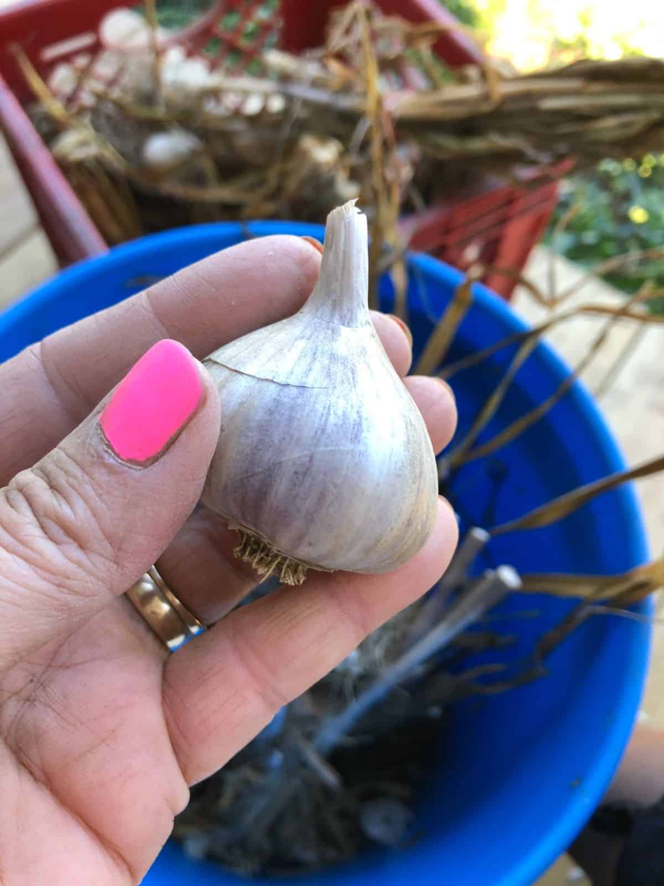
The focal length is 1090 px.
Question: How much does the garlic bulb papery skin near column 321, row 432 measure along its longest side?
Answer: About 4.6cm.

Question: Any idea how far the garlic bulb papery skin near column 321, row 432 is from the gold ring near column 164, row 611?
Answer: About 5.5cm.

